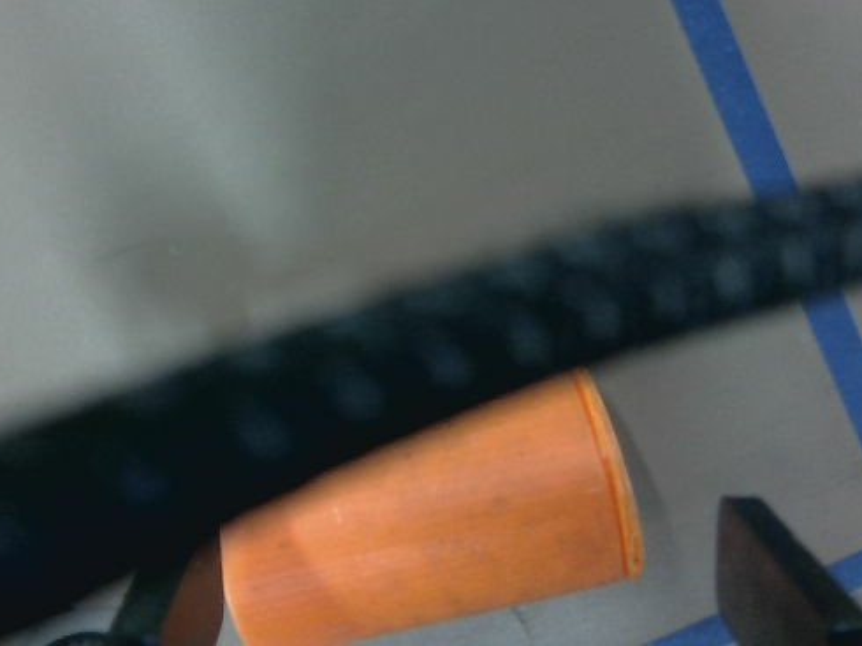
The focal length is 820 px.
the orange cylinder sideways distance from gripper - 0.6 cm to the right.
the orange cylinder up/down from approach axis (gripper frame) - 0.4 cm up.
